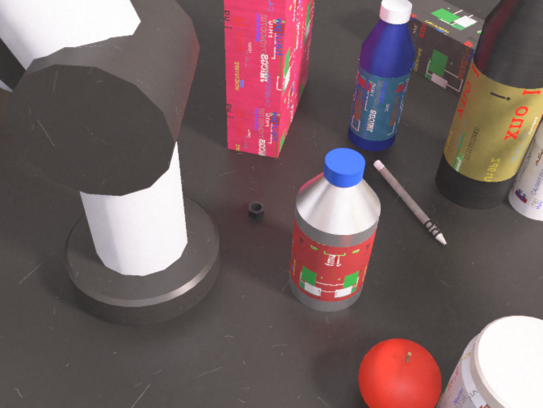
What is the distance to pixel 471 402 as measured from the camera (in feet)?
1.233

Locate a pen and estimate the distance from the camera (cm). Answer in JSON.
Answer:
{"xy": [410, 202], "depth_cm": 61.0}

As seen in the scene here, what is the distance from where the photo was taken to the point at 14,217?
0.587 meters

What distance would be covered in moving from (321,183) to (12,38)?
0.769ft

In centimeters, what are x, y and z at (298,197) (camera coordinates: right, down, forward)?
(2.2, -0.5, 47.1)

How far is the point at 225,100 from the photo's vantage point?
738mm

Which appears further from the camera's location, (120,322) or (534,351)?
(120,322)

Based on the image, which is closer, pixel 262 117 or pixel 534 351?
pixel 534 351

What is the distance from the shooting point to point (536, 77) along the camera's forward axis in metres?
0.502

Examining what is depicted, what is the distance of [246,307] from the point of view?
52.1cm

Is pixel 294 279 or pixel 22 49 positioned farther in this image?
pixel 294 279

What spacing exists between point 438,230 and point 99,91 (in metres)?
0.370

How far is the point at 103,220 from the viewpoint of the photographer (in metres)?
0.455

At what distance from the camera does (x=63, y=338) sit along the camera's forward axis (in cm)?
49.2

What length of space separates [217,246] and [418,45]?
0.424 m

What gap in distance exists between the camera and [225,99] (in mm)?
739

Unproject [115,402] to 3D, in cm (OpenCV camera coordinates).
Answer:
(-12.2, 15.5, 45.4)

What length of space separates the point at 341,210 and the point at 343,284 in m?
0.080
